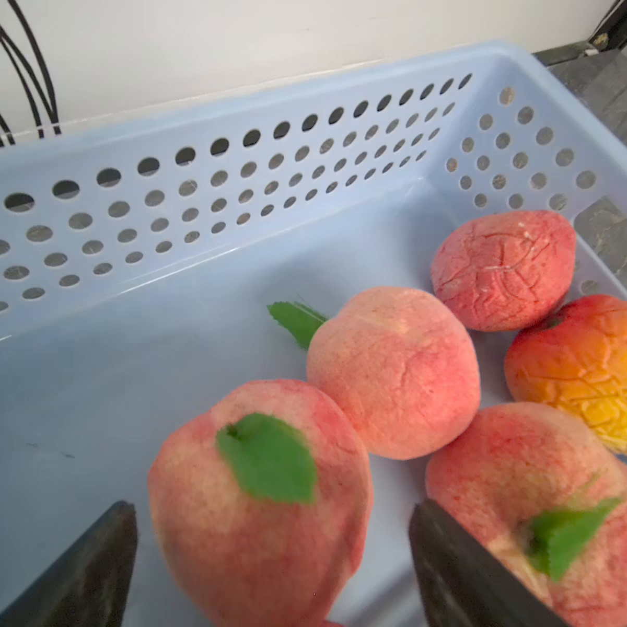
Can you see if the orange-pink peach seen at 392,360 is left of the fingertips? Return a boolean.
False
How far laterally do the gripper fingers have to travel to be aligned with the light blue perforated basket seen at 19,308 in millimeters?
Left 111 millimetres
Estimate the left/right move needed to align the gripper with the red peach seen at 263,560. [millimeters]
Left 2 millimetres
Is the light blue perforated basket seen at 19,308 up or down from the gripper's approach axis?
Up
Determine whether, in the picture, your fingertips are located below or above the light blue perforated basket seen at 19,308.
Below
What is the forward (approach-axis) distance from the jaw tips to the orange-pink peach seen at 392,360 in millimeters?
Approximately 42 millimetres
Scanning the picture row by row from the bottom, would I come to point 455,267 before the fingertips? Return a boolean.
False
